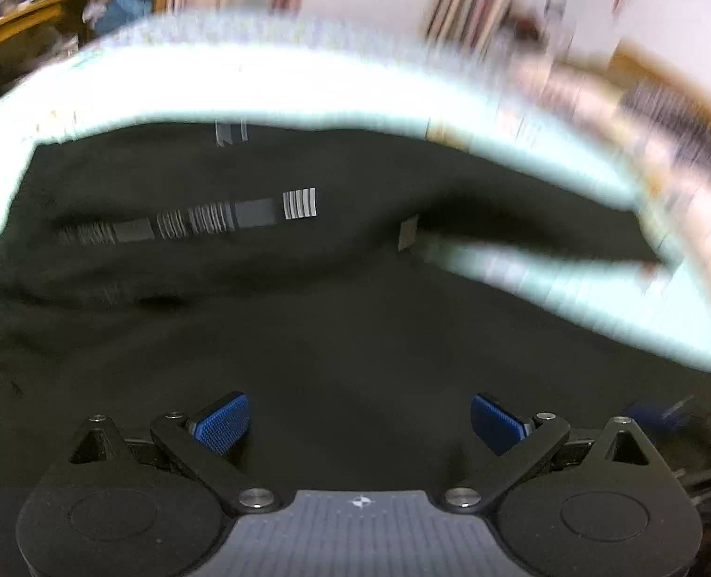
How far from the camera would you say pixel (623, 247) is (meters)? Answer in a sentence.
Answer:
It's 0.397 metres away.
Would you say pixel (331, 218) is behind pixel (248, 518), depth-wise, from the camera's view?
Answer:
Yes.
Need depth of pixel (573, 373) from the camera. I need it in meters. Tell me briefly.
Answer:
About 0.230 metres.
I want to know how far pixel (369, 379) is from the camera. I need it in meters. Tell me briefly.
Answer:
Close to 0.183 metres.
